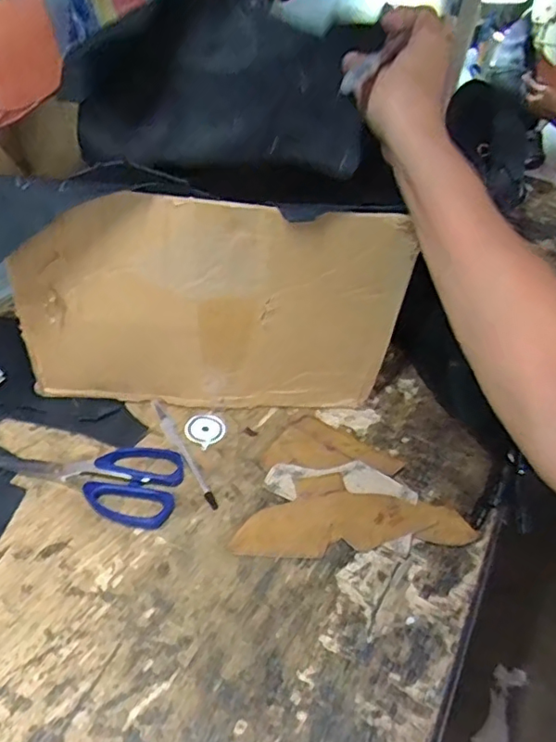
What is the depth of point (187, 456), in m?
0.53
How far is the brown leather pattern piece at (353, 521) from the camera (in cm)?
49.6
